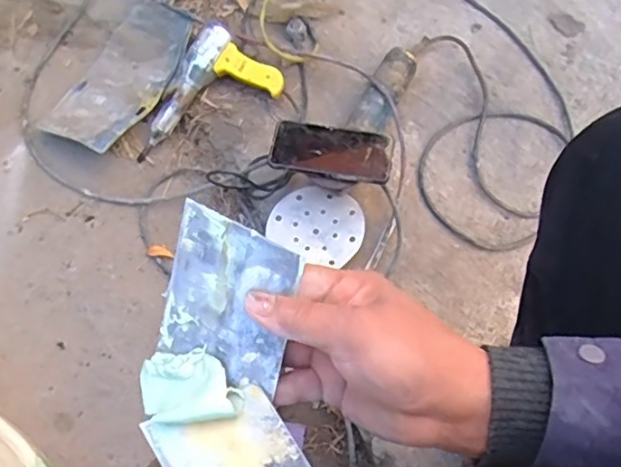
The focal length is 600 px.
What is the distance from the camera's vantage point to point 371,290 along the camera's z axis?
34.8 centimetres

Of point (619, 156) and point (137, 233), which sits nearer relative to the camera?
point (619, 156)

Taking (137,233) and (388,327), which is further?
(137,233)

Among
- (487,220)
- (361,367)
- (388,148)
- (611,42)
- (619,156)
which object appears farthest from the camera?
(611,42)

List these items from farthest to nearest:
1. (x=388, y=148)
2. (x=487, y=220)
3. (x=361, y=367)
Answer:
1. (x=487, y=220)
2. (x=388, y=148)
3. (x=361, y=367)

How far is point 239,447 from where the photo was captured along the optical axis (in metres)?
0.344

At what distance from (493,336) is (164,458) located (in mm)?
587

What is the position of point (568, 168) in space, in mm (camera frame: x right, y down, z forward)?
(183, -45, 428)

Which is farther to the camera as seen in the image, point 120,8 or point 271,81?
point 120,8

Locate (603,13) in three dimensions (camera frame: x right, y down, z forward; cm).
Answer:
(48.5, -36.2, 102.2)

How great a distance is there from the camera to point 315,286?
351 millimetres

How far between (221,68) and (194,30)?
0.134 meters

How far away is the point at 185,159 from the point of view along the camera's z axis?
96.4cm

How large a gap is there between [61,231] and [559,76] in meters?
0.822

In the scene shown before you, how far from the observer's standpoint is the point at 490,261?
2.827 feet

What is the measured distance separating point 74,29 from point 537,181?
0.811 meters

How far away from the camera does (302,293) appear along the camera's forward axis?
35.1 centimetres

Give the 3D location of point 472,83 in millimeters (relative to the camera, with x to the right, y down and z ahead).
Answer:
(259, -238, 978)

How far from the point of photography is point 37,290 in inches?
34.32

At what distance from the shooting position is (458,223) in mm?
891

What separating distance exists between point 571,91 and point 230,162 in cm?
55.2

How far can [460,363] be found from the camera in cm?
32.2
